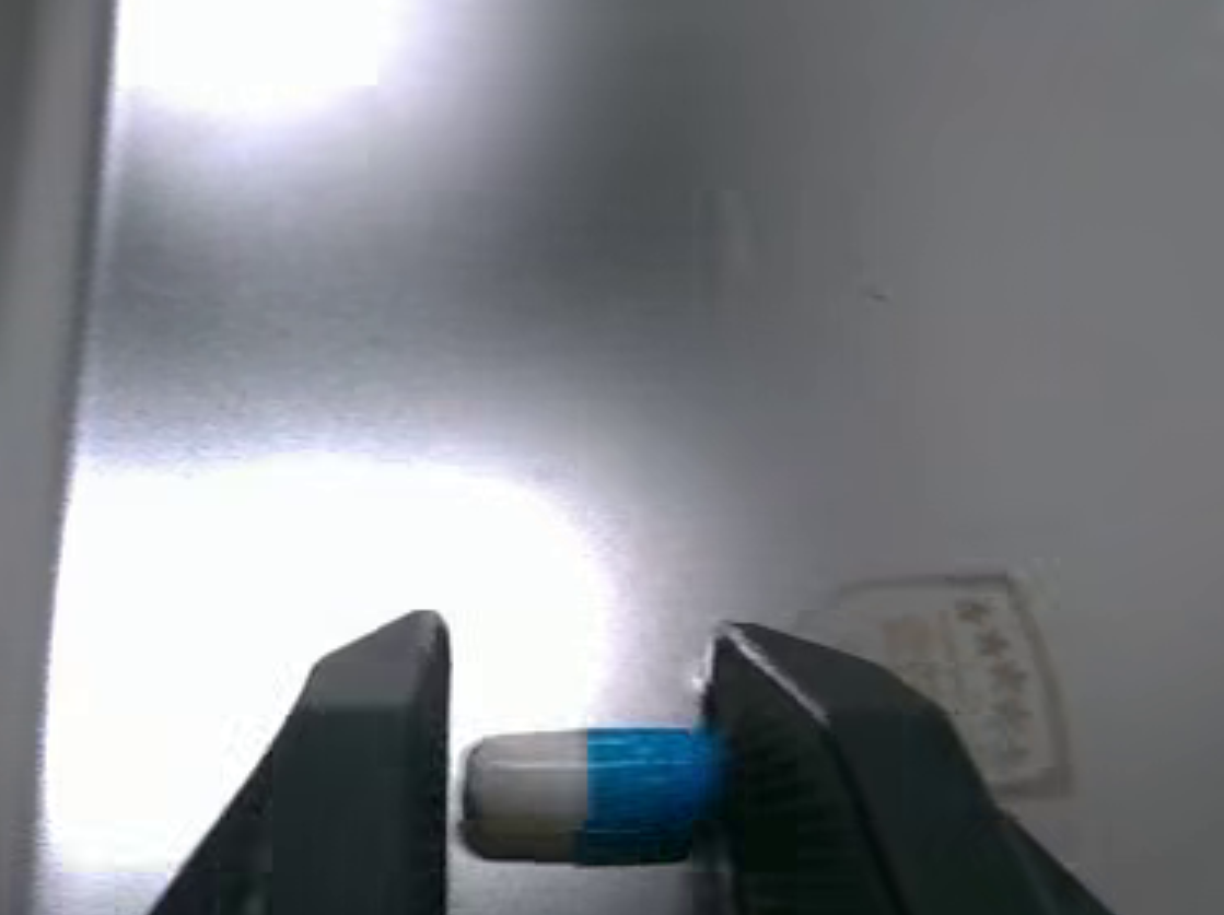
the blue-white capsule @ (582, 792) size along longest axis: 19 mm
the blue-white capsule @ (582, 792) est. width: 10 mm
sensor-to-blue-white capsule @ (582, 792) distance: 97 mm
